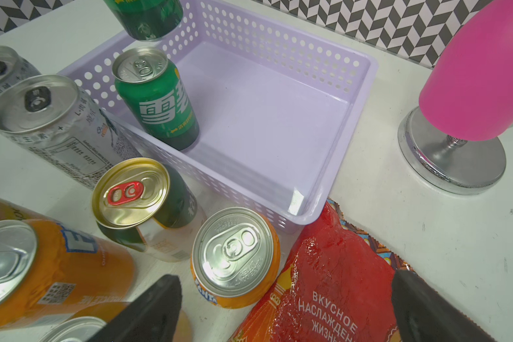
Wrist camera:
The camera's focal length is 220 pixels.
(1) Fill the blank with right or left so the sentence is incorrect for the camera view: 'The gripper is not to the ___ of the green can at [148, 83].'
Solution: right
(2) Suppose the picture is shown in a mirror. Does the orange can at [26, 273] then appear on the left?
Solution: no
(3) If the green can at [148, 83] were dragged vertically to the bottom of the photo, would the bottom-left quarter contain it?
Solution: yes
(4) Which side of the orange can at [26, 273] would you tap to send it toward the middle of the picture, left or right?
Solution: left
